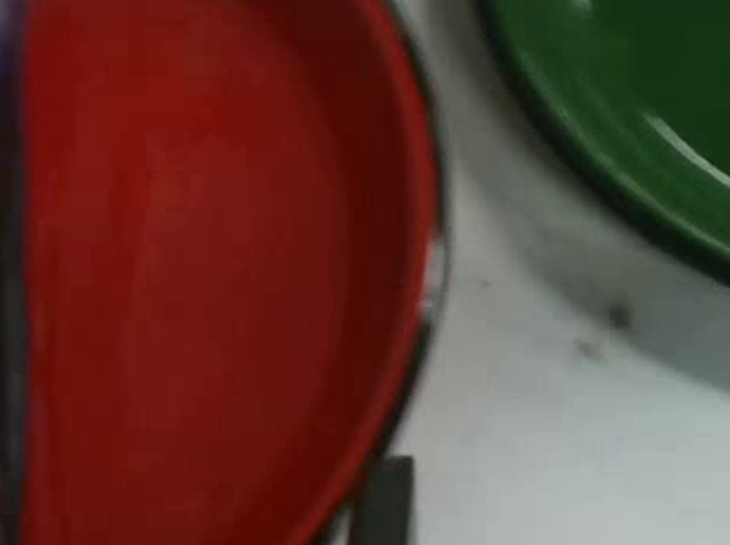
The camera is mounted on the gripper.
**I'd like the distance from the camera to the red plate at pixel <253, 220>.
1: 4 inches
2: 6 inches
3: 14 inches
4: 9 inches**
3

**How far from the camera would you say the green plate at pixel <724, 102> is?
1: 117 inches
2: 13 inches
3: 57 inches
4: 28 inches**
2

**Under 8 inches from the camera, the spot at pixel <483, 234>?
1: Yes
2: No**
2

